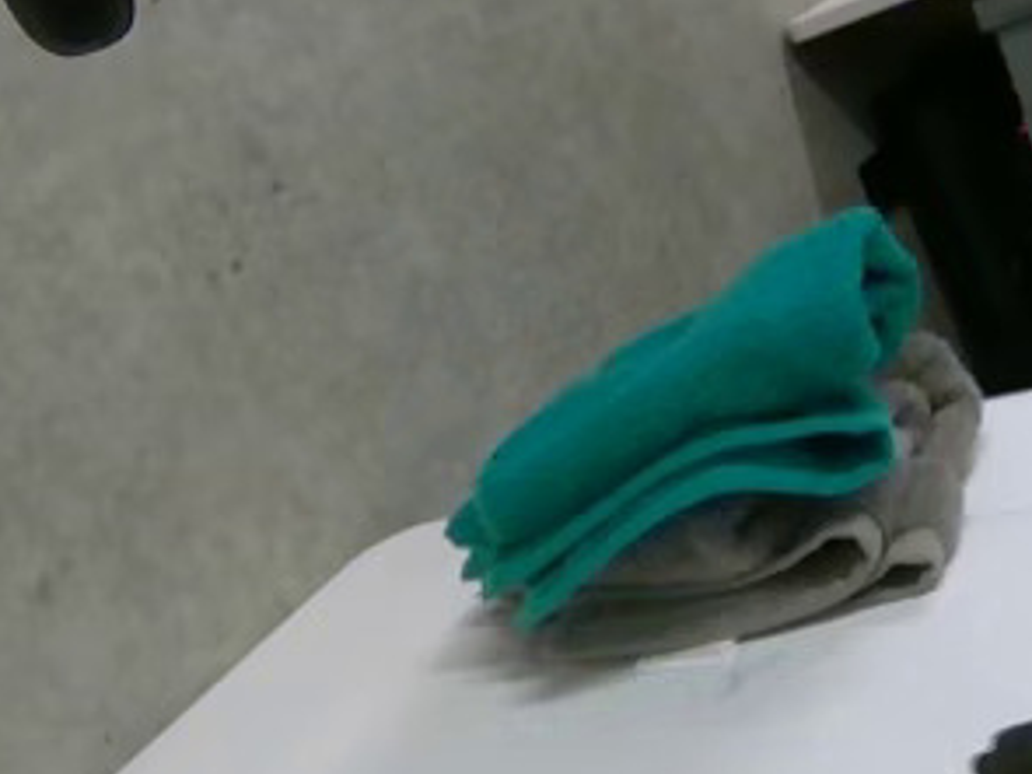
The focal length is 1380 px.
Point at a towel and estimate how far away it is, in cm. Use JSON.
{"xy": [743, 397], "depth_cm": 54.7}
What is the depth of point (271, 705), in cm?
74.6
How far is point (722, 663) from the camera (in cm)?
56.7
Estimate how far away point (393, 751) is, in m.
0.623
